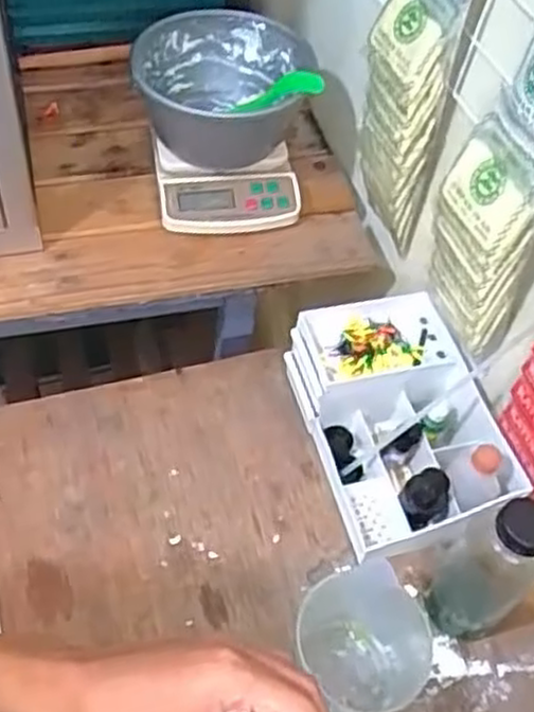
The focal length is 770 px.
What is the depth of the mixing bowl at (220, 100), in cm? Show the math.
Edges: (133, 82), (323, 83)
Physical span ≈ 21.0 cm
Apparent span = √((323 − 133)² + (83 − 82)²) = 190 px
Distance = focal length × physical span ÷ apparent span = 770 × 21.0 ÷ 190 = 85.1 cm
